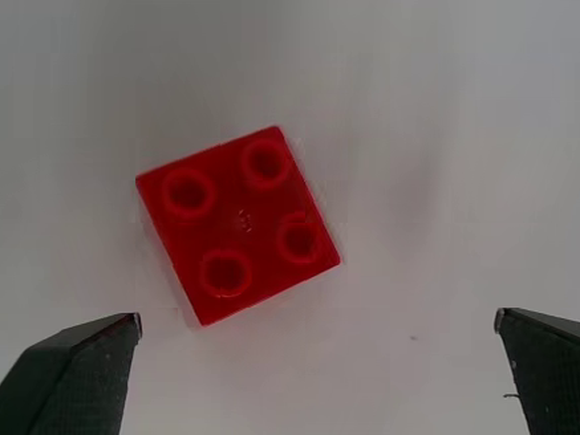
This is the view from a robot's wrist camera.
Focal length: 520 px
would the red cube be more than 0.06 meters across No.
